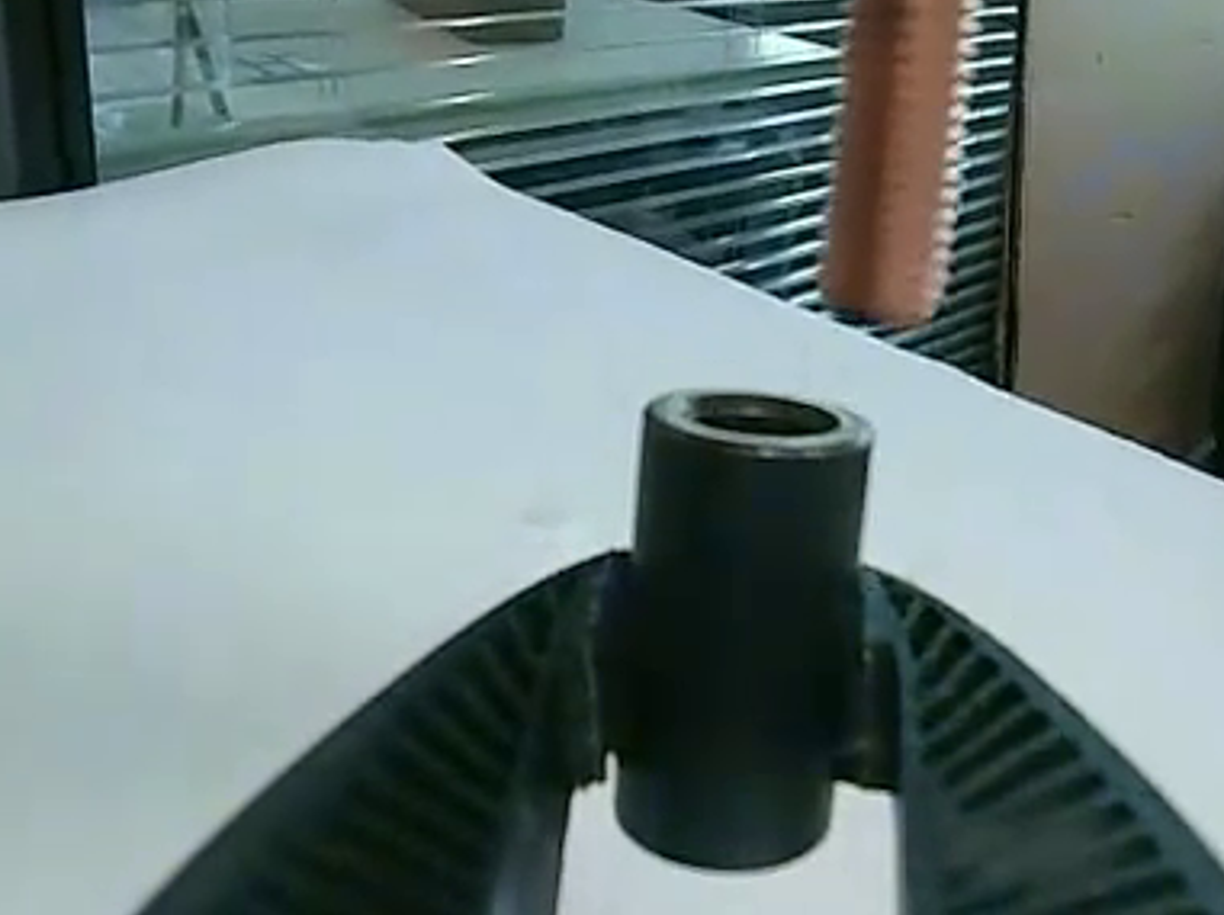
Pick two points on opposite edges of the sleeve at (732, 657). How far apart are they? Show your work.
Physical size ≈ 4.2 cm
Edge pixels: (725, 871), (741, 393)
Apparent size = √((741 - 725)² + (871 - 393)²) = 478 px
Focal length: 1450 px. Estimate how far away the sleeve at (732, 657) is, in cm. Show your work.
Distance = focal length · physical size / apparent size = 1450 · 4.2 / 478 = 12.7 cm
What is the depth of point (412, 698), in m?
0.109
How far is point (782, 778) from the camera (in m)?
0.126
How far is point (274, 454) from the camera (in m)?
0.448
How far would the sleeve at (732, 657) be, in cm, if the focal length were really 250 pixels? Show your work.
Distance = focal length · physical size / apparent size = 250 · 4.2 / 478 = 2.2 cm
